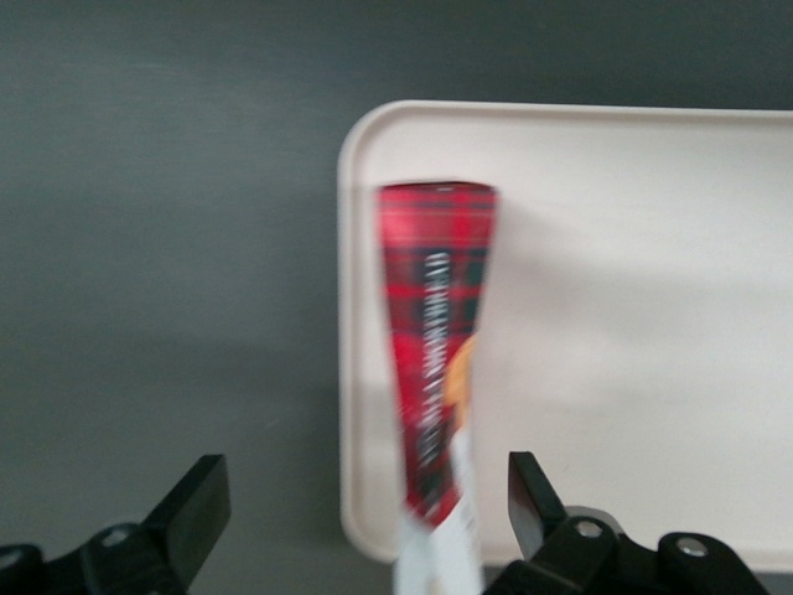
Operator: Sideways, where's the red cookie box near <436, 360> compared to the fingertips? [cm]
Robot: right 2.5
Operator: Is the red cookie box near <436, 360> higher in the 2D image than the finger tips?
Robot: yes
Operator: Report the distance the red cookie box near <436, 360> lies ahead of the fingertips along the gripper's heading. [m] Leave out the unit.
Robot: 0.010
